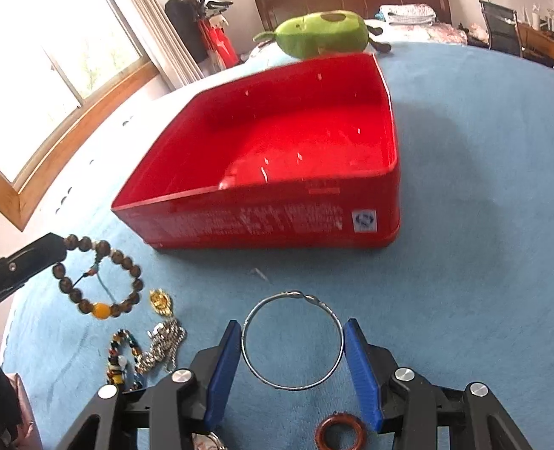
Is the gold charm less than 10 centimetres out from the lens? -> no
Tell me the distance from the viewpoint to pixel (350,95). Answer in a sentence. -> That's 28.9 centimetres.
